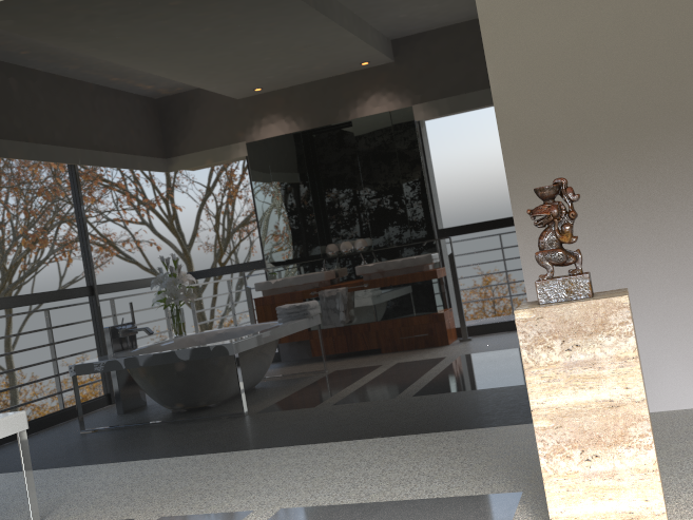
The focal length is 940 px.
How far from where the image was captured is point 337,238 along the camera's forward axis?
487cm

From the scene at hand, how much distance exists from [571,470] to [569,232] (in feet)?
2.35

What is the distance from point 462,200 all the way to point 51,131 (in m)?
2.42

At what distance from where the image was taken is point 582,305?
281 centimetres

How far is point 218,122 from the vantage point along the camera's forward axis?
5.03 m

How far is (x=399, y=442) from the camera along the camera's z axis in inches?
184

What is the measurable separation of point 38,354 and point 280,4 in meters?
2.46

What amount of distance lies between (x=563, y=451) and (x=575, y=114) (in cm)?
213

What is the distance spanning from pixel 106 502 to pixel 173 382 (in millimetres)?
994

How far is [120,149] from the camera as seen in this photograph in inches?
205

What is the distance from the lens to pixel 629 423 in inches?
110

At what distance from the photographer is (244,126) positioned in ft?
16.4

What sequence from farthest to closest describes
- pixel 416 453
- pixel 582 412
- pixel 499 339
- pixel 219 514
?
pixel 499 339 > pixel 416 453 > pixel 219 514 > pixel 582 412

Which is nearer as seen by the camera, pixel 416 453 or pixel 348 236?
pixel 416 453

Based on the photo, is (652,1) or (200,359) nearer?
(652,1)

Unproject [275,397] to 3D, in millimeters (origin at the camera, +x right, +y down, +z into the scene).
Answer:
(-380, 734, 5006)

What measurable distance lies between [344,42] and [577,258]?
227 cm

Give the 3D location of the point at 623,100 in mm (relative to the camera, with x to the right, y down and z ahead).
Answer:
(1284, -741, 4455)

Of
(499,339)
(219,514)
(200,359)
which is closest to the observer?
(219,514)

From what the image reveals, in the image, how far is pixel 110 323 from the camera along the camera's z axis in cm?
527

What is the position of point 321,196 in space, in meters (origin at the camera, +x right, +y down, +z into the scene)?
(-0.13, -0.33, 4.88)

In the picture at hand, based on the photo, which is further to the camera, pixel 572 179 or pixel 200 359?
pixel 200 359

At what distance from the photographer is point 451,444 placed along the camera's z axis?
4438 mm
